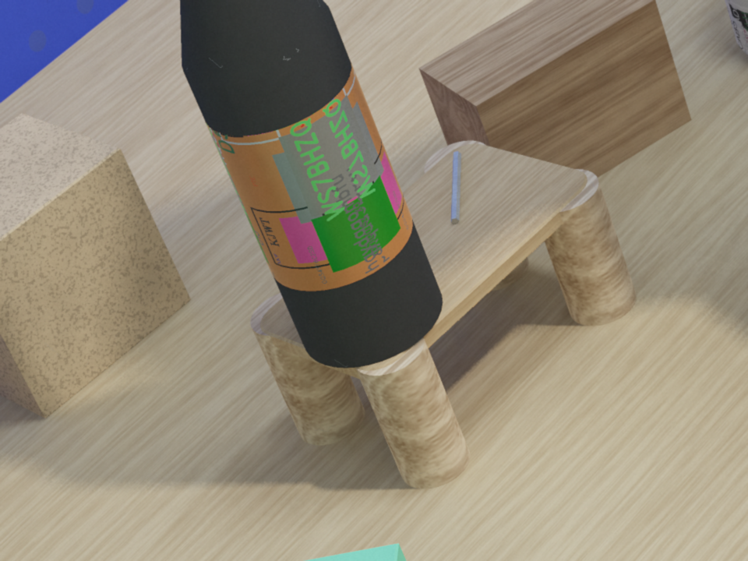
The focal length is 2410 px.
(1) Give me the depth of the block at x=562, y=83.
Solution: 109.4cm
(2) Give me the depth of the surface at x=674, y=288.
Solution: 103.8cm
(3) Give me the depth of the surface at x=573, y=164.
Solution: 111.5cm
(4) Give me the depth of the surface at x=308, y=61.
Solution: 88.5cm
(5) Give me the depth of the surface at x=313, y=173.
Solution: 90.6cm
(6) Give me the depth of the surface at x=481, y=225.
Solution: 101.0cm
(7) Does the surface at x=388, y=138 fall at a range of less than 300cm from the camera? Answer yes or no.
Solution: yes
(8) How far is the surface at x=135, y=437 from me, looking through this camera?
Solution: 108.0cm
